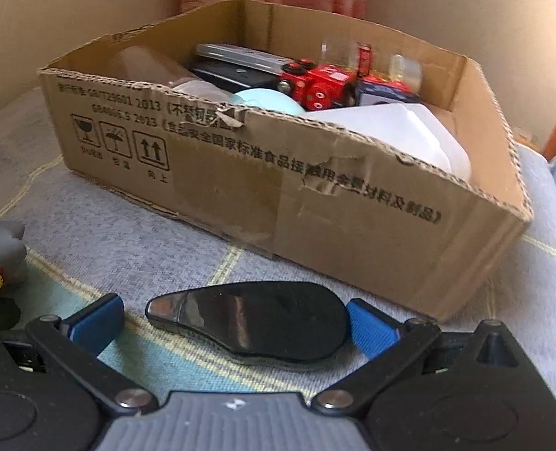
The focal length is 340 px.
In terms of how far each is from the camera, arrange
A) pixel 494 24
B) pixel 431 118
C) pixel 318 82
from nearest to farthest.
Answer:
pixel 431 118, pixel 318 82, pixel 494 24

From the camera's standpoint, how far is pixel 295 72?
23.0cm

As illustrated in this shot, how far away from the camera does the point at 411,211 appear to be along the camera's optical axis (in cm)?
11.7

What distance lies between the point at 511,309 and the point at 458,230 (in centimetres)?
10.3

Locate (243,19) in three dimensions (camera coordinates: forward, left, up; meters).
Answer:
(0.317, 0.031, 0.219)

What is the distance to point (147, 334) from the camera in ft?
0.448

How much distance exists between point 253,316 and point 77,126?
0.458ft

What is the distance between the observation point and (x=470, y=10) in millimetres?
709

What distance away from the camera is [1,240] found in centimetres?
11.3

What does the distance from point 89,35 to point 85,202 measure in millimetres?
302

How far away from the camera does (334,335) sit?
12.2cm

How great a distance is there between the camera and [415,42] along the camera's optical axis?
0.274m

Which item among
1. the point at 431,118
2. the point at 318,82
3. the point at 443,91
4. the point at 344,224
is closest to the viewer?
the point at 344,224

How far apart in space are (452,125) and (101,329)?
12.33 inches

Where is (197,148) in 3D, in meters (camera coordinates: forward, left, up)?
(0.137, 0.033, 0.032)

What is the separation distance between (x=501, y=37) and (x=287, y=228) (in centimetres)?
102.0

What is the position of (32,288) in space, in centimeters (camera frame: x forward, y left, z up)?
(14.0, 12.4, -3.3)

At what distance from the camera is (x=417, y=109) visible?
0.176m

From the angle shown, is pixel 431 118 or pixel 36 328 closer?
pixel 36 328

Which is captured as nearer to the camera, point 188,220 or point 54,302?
point 54,302

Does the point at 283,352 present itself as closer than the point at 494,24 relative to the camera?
Yes

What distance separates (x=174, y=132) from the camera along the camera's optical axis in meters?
0.136
